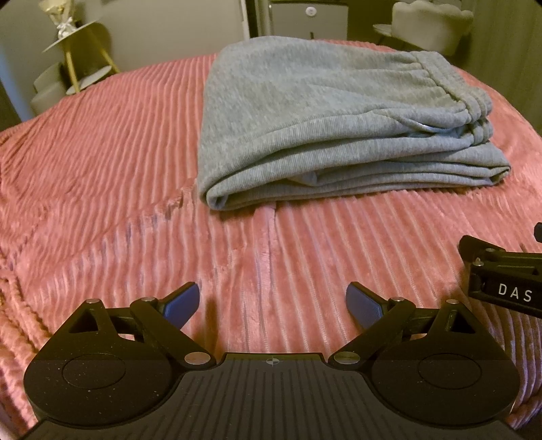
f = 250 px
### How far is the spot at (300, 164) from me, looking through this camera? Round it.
7 inches

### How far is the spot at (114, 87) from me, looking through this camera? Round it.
15 inches

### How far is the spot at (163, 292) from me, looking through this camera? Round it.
6 inches

